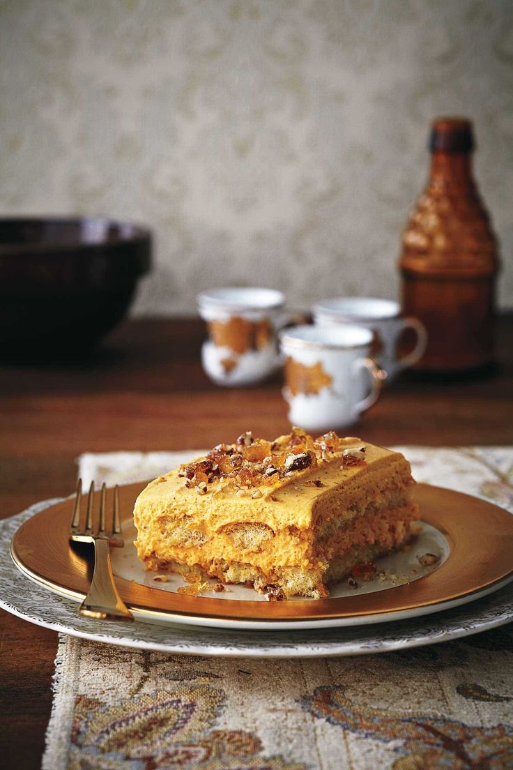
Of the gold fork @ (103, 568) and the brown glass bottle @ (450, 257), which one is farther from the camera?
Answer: the brown glass bottle
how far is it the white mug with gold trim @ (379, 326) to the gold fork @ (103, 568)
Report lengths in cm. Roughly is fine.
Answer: approximately 42 centimetres
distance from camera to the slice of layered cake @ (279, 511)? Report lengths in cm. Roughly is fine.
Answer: approximately 63 centimetres
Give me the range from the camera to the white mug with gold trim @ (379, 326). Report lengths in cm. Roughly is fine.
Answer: approximately 101 centimetres
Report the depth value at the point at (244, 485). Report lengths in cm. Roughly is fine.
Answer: approximately 64 centimetres
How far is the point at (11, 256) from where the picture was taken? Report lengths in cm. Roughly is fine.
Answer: approximately 100 centimetres
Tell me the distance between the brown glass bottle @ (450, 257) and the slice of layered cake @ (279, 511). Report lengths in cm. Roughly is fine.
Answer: approximately 43 centimetres
